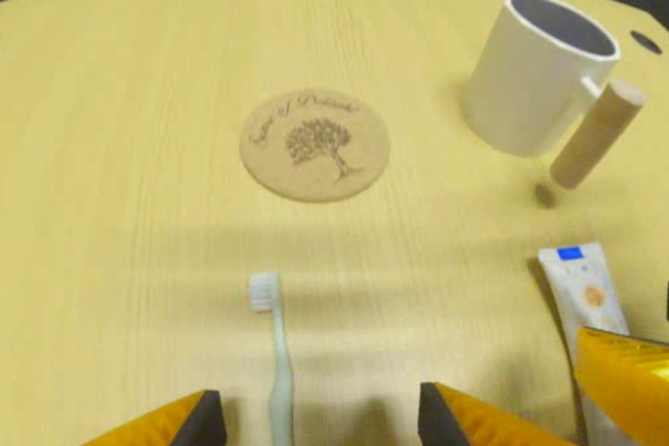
The round brown coaster measures 95 millimeters across.
Of the pair the toothbrush and the round brown coaster, the one farther out is the round brown coaster.
The camera sees the white cup at a depth of 198 millimeters.
